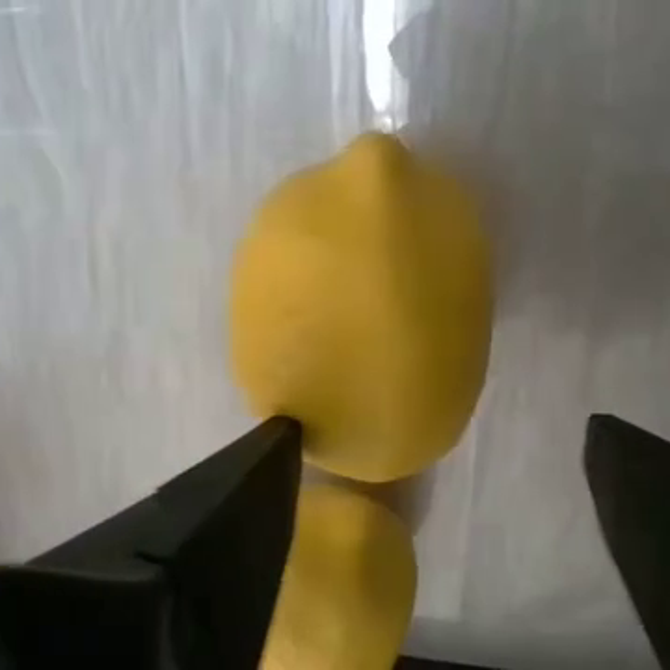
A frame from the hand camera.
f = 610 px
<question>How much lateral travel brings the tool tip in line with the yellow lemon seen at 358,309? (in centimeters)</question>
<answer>1.5 cm left.</answer>
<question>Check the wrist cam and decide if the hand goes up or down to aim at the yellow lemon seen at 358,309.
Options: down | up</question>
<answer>up</answer>
